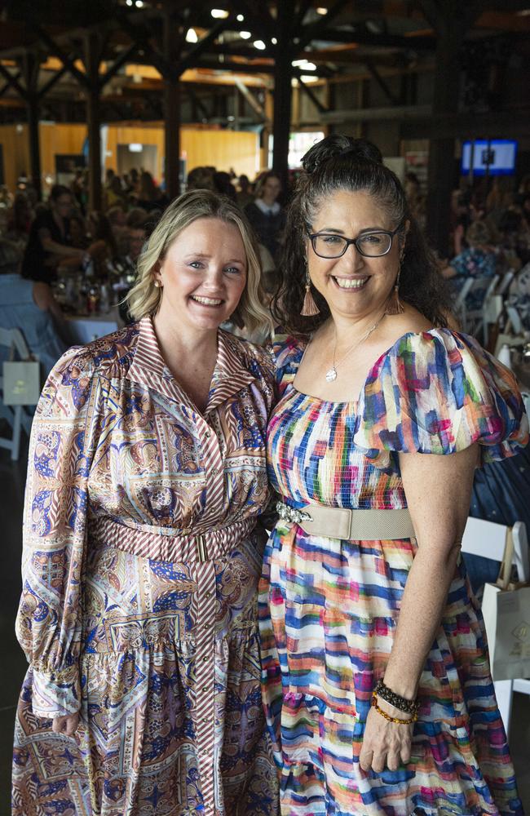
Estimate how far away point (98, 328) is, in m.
5.512
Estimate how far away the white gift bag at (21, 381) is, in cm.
514.1
